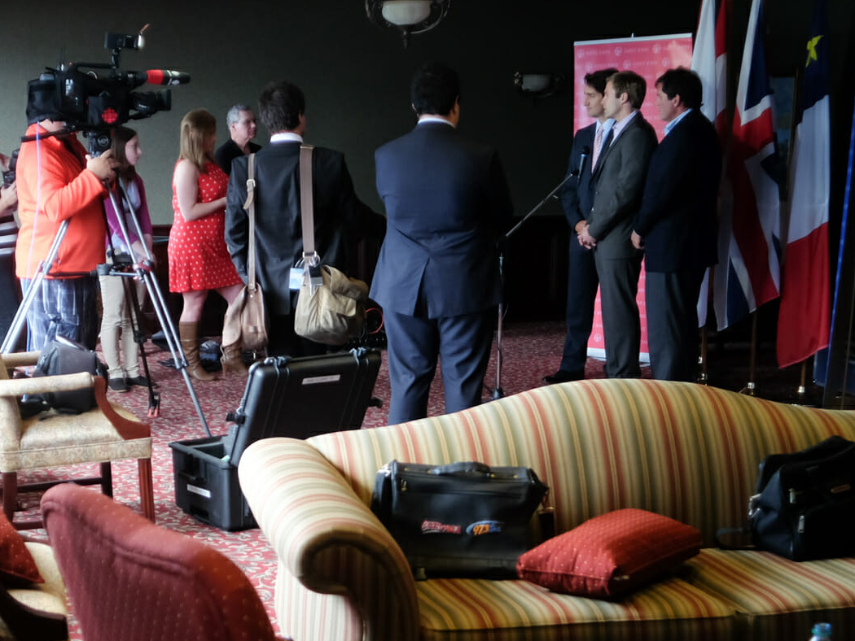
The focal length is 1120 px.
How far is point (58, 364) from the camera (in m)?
3.842
